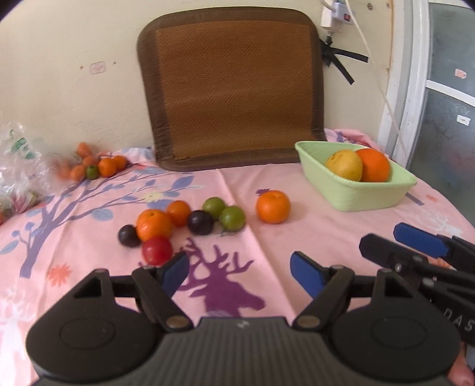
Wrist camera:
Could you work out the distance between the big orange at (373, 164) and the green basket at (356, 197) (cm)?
9.8 cm
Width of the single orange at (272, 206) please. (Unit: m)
0.041 m
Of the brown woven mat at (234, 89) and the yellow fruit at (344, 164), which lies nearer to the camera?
The yellow fruit
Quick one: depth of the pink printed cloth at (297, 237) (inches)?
9.4 in
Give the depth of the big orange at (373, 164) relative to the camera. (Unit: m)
0.307 m
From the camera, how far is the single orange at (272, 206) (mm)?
245 mm
